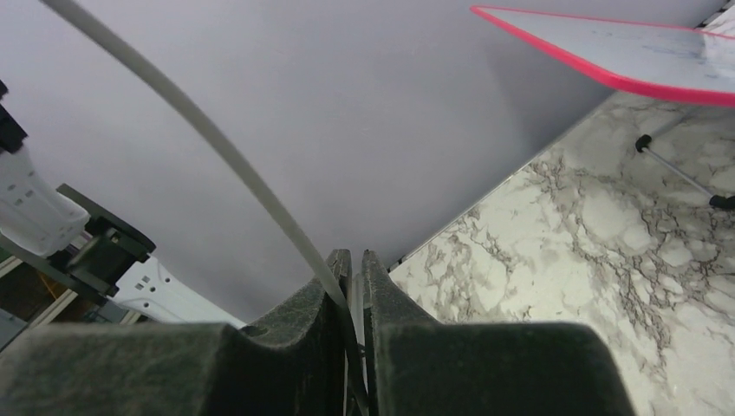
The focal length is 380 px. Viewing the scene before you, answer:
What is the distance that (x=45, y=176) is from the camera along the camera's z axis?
25.20 inches

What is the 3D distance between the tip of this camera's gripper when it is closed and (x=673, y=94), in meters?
0.16

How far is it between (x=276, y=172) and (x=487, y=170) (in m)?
0.38

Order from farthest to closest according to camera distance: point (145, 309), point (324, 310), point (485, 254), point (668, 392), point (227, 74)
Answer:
point (227, 74), point (485, 254), point (145, 309), point (668, 392), point (324, 310)

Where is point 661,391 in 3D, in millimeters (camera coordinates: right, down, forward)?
(224, 139, 285)

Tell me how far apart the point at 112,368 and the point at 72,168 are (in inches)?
30.69

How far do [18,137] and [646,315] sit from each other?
0.54 meters

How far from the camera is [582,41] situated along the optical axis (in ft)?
0.95

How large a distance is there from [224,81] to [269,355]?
0.63m

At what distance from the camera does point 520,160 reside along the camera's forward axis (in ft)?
2.19

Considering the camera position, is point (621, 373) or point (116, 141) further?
point (116, 141)

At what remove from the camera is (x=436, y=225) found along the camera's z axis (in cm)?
71.9

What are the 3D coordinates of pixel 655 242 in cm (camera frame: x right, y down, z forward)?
(28.3, 3.2, 36.8)

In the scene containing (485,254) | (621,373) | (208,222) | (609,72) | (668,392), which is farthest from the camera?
(208,222)

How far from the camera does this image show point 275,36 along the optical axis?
566mm

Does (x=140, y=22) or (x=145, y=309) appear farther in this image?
(x=140, y=22)

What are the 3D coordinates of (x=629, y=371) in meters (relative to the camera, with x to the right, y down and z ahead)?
(0.216, 0.134, 0.309)

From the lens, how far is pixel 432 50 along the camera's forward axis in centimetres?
58.5

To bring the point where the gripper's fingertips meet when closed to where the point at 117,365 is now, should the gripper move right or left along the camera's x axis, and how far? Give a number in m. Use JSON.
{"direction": "left", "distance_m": 0.016}

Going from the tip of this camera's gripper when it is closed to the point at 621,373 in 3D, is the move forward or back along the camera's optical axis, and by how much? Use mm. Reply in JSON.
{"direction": "forward", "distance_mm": 163}

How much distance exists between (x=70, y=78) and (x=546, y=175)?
29.19 inches

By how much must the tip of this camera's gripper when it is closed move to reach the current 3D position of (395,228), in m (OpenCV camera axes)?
(0.055, 0.015, 0.569)

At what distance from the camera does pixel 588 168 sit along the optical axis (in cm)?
50.7

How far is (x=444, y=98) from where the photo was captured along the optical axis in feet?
2.02

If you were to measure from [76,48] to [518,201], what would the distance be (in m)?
0.70

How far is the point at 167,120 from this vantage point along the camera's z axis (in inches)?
24.02

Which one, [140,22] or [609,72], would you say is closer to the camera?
[609,72]
